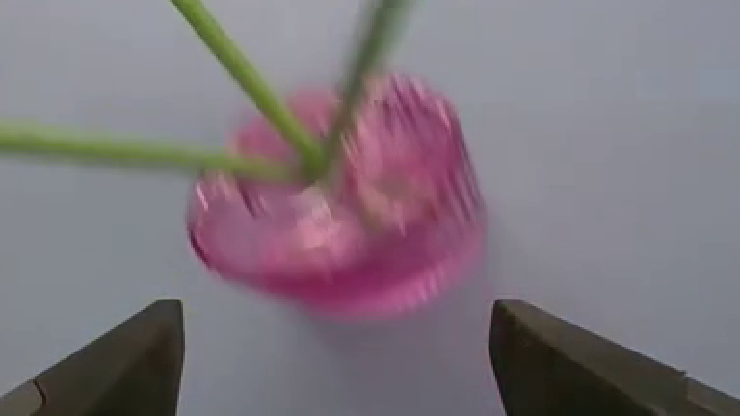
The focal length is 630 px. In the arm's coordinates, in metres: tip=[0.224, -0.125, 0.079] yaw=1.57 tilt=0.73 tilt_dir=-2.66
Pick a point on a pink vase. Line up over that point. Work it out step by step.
Pink vase: at (340, 197)
Where the gripper would land: (444, 358)
Gap right in the image ≈ -0.008 m
Gap up in the image ≈ 0.031 m
Image right, in the arm's axes = (cos(yaw), sin(yaw)) = (cos(1.57), sin(1.57)) = (0.001, 1.000)
Image up, in the arm's axes = (-sin(yaw), cos(yaw)) = (-1.000, 0.001)
Move = gap right × image right + gap up × image up = -0.008 × (0.001, 1.000) + 0.031 × (-1.000, 0.001) = (-0.031, -0.008) m
Target = tip + move = (0.224, -0.125) + (-0.031, -0.008) = (0.193, -0.133) m
Distance to move = √((-0.031)² + (-0.008)²) = 0.032 m
Lined up already (within 0.02 m)? 0.032 ≥ 0.02, so no
